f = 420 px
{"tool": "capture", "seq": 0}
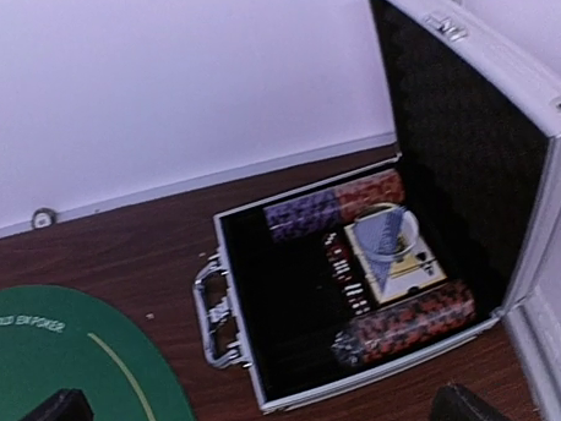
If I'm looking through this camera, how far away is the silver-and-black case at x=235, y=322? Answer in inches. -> 14.1
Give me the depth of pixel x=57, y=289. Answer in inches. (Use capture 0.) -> 16.9
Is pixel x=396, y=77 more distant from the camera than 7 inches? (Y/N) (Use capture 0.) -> Y.
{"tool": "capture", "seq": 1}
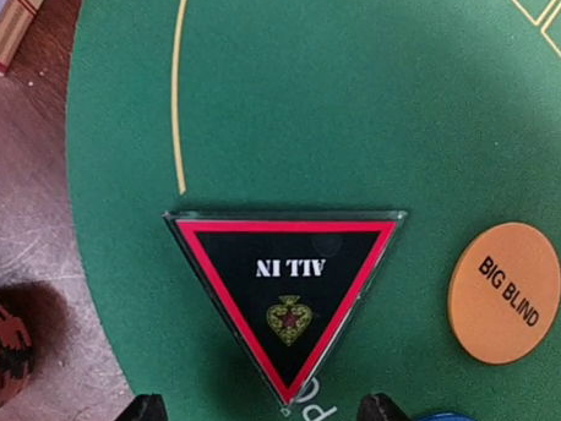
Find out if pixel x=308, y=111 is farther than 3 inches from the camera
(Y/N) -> Y.
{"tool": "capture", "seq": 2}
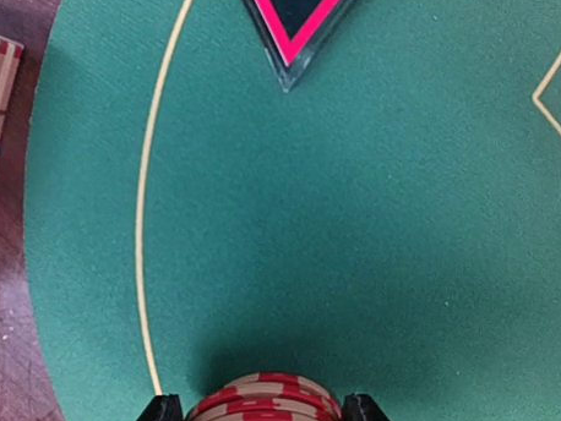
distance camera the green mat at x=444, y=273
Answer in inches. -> 4.0
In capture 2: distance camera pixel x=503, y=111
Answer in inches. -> 3.8
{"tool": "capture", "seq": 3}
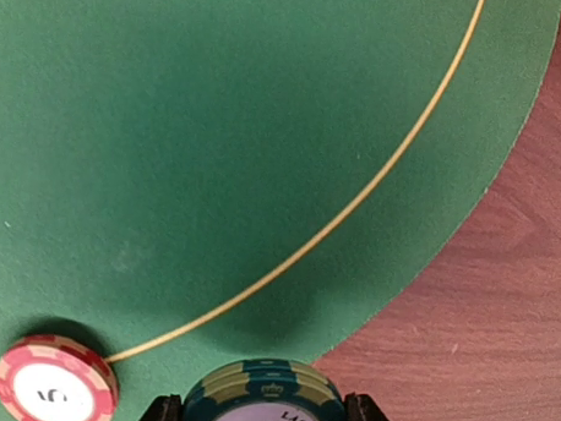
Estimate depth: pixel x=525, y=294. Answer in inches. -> 6.0
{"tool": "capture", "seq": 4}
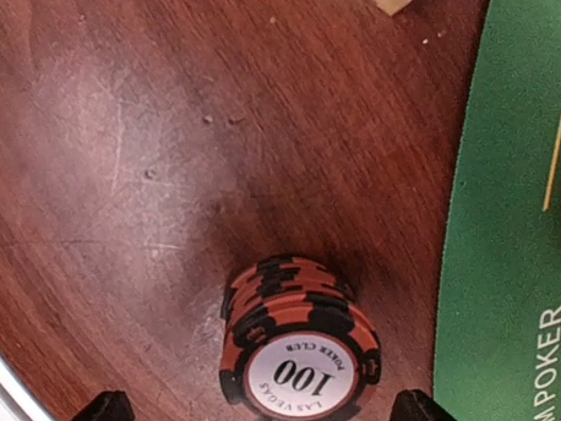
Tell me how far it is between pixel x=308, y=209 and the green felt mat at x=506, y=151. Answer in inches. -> 2.5
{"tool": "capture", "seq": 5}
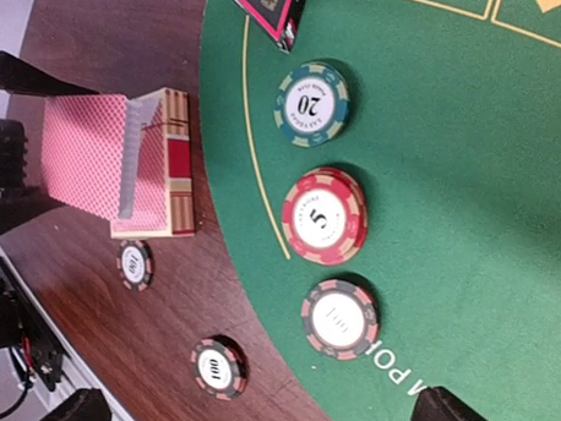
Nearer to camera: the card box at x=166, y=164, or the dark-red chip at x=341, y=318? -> dark-red chip
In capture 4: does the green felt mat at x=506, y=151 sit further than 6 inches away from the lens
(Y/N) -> N.
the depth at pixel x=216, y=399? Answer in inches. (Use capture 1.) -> 4.7
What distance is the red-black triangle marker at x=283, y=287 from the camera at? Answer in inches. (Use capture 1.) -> 4.4
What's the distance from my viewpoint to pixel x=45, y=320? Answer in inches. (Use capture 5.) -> 15.2
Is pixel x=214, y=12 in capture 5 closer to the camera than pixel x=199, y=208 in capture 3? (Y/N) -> N.
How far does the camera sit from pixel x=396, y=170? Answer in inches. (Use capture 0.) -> 16.5
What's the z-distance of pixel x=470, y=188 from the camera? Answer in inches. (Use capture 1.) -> 5.1
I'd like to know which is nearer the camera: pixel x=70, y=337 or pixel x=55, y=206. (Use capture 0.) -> pixel x=70, y=337
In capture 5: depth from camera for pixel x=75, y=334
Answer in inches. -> 13.7
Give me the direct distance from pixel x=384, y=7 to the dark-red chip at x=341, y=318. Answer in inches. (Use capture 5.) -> 5.9
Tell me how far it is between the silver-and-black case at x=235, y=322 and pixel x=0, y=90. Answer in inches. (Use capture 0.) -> 14.1
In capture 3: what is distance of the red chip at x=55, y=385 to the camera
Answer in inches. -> 4.1
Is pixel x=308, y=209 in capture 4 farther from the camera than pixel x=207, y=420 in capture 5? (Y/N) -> N.
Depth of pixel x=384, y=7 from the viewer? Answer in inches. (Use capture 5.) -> 7.0
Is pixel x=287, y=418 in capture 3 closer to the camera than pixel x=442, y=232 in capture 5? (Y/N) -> Y.
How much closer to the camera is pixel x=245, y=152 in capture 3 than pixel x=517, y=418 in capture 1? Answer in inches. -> 0.8
